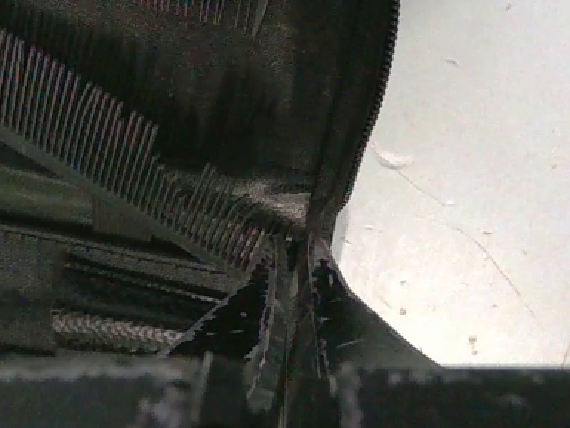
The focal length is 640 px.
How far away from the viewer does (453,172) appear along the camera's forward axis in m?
0.18

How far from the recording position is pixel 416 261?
0.19 metres

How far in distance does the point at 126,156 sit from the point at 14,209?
0.139ft

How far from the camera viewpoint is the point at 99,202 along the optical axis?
175 millimetres

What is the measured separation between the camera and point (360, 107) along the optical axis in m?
0.15

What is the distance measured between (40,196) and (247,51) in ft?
0.24

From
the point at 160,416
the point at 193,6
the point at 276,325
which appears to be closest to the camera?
the point at 160,416

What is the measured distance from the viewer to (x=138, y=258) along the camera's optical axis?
0.18 m

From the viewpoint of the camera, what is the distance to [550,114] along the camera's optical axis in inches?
6.58

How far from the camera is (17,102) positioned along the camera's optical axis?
0.16 m

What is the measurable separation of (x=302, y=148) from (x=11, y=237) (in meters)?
0.09

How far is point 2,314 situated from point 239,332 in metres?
0.13

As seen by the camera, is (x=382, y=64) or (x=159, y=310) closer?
(x=382, y=64)

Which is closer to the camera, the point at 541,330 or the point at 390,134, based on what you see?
the point at 390,134

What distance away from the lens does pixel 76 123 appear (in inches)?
6.41

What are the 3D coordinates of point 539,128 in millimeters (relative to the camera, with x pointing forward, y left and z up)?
(169, -69, 23)

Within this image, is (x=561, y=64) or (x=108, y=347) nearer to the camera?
(x=561, y=64)

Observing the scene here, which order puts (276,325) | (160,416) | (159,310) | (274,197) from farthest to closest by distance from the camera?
1. (159,310)
2. (274,197)
3. (276,325)
4. (160,416)

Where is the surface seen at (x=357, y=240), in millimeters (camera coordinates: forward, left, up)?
(192, -22, -8)

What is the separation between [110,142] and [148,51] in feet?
0.09

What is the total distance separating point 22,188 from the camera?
0.586 feet

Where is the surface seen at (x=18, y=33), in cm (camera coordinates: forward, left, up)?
(15.4, 6.5, 4.4)

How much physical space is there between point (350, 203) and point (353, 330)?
0.10 metres
